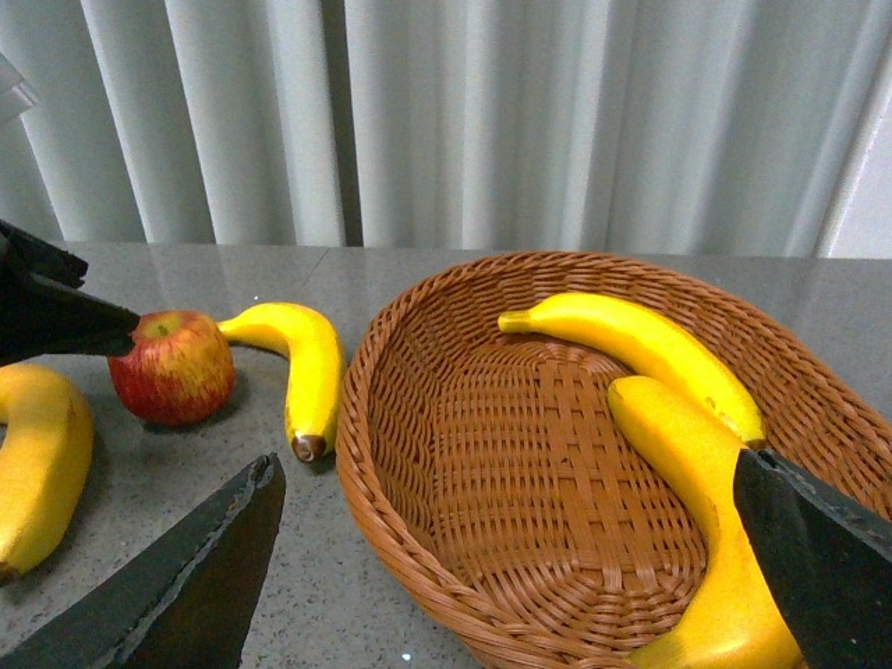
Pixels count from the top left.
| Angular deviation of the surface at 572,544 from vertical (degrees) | 90 |
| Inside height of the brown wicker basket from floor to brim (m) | 0.057 |
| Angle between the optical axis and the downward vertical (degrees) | 61 |
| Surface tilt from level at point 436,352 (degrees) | 61 |
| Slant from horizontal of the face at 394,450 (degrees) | 56 |
